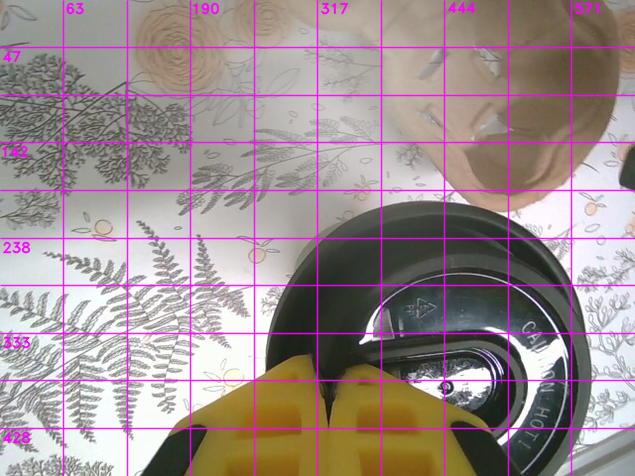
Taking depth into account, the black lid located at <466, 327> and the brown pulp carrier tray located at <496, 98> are 0.167 m apart.
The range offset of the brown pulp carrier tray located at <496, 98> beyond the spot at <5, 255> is 0.039 m.
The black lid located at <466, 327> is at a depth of 0.094 m.
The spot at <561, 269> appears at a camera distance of 0.104 m.
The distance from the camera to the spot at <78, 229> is 0.180 m.
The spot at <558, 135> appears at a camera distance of 0.183 m.
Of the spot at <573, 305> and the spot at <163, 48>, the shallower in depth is the spot at <573, 305>.
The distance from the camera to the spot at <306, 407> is 0.069 m.
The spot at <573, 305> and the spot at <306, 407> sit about 0.080 m from each other.
